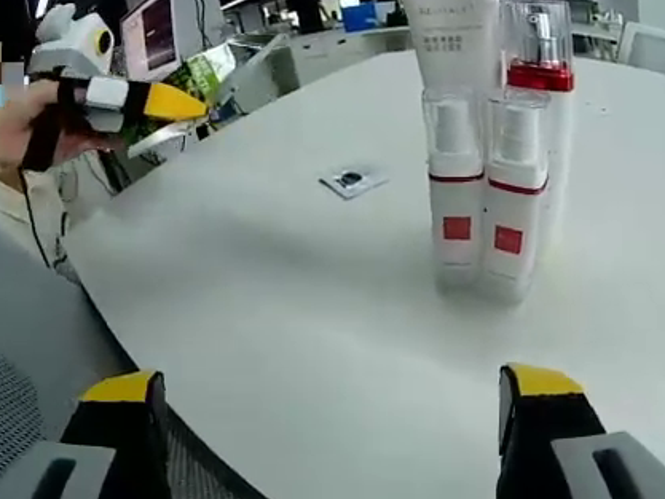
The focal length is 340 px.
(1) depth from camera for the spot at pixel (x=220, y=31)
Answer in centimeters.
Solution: 335.2
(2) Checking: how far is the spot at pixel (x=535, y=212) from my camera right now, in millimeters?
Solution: 139
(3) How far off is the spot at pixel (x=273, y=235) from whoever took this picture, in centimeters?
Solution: 30.3
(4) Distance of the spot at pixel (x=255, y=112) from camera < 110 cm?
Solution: Yes
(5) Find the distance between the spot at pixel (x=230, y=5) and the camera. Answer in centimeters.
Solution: 420.6
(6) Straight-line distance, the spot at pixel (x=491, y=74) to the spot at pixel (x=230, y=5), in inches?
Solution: 229.2
